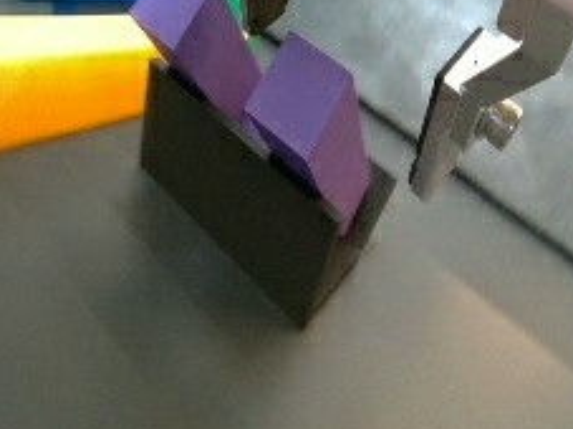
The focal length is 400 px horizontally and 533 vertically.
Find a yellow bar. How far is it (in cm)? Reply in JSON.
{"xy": [56, 74], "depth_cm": 20.2}
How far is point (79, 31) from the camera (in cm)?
22.2
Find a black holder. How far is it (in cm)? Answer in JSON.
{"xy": [283, 233], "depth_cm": 17.8}
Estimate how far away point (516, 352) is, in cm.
22.5
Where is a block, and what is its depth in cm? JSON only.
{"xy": [306, 107], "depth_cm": 14.4}
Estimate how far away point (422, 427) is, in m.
0.169
